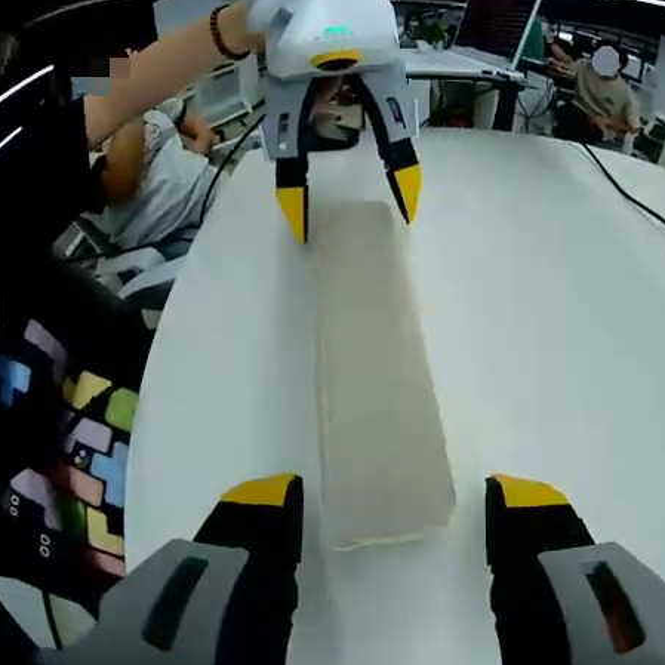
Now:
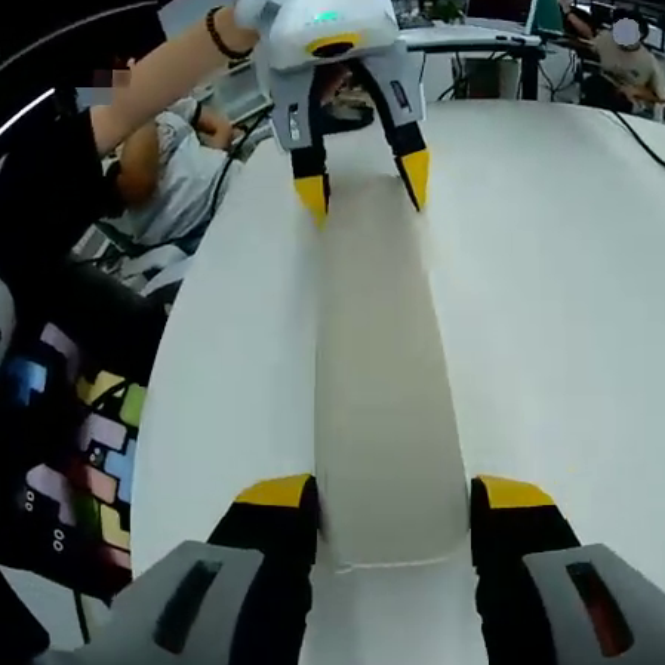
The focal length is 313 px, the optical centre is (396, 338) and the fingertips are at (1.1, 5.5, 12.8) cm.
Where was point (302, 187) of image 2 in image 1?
[285, 198]
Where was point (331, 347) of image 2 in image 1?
[330, 351]
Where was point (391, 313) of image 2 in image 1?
[385, 321]
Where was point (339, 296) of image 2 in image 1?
[337, 306]
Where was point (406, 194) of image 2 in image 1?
[396, 209]
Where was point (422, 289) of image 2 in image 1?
[409, 303]
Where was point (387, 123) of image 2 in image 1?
[381, 139]
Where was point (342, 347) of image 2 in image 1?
[341, 351]
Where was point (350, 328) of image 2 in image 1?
[347, 334]
